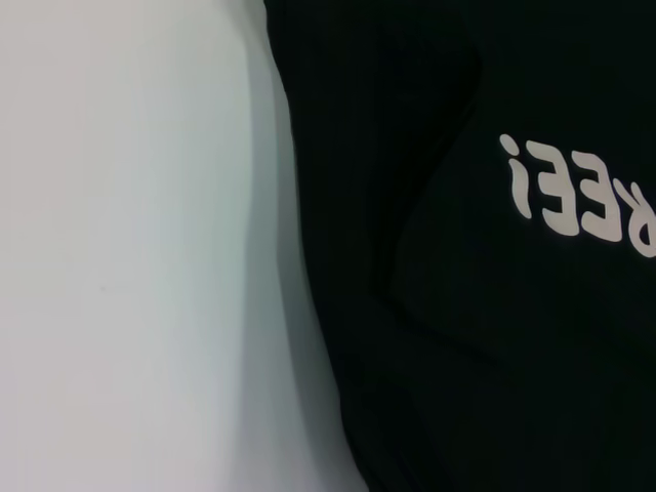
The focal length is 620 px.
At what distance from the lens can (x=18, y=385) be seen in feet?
0.551

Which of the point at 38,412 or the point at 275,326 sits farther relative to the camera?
the point at 275,326

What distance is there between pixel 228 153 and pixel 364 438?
4.41 inches

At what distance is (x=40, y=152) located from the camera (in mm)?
190

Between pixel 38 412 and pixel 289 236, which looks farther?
pixel 289 236

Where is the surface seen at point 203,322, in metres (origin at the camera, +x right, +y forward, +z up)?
(-0.038, 0.202, -0.024)

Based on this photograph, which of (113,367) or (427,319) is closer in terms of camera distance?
(113,367)

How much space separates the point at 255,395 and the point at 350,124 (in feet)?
0.358

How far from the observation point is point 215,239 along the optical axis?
8.41 inches

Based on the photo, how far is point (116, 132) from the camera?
0.205 m

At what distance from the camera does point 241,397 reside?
20.2 cm

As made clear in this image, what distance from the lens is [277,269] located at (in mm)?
224

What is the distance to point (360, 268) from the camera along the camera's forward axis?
229 mm

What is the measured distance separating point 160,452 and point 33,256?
67 mm

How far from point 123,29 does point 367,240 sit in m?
0.113

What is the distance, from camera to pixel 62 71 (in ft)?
0.660

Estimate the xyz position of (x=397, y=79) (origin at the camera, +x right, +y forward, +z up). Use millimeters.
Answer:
(31, 255, 69)
